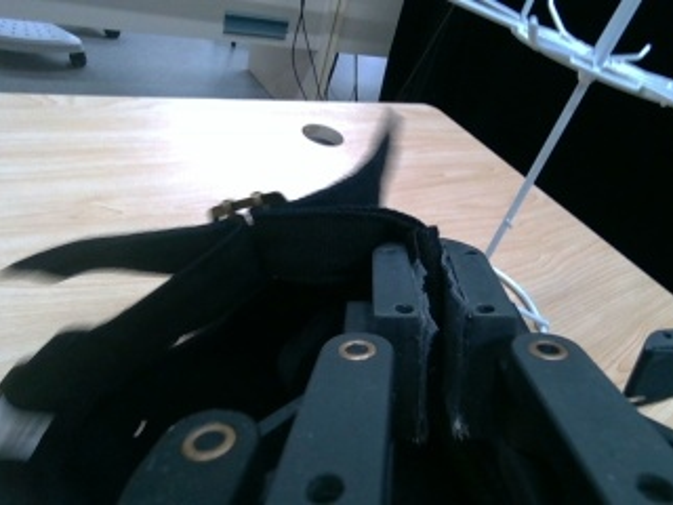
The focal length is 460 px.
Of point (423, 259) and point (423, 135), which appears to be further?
point (423, 135)

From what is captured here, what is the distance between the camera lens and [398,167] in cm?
51.8

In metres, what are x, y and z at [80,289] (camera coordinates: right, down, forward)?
(-0.155, 0.023, 0.293)

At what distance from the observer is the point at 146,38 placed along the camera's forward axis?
6.841 feet

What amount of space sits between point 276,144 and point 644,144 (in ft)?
3.055

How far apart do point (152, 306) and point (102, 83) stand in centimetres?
182.2

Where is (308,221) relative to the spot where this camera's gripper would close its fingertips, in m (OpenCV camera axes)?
(-0.027, -0.015, 0.005)

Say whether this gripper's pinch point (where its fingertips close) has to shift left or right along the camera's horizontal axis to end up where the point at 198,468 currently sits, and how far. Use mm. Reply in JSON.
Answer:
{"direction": "left", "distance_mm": 36}

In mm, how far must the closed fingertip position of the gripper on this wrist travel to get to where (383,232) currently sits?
16

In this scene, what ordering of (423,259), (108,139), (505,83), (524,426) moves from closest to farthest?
(524,426) < (423,259) < (108,139) < (505,83)

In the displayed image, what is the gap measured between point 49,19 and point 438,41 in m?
1.055

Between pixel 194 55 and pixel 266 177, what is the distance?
1924 mm

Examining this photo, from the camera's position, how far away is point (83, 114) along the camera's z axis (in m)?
0.440

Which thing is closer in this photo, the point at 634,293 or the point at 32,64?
the point at 634,293

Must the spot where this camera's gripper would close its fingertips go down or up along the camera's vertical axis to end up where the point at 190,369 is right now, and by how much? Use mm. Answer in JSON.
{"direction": "down", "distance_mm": 34}

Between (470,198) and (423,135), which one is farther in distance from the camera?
(423,135)

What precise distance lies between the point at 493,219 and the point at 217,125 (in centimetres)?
30.9

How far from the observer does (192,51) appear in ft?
6.978

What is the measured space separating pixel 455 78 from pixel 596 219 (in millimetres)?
570

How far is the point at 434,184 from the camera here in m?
0.509

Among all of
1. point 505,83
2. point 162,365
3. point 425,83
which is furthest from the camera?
point 425,83

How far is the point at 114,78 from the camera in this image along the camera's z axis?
5.677ft

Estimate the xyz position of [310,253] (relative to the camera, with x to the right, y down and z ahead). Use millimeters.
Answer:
(-7, 0, 130)

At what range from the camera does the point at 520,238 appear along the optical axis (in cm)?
46.8

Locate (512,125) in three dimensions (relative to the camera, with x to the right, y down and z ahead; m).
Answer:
(0.463, -0.335, 1.164)

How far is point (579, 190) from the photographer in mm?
1121

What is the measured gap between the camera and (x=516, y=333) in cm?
7.8
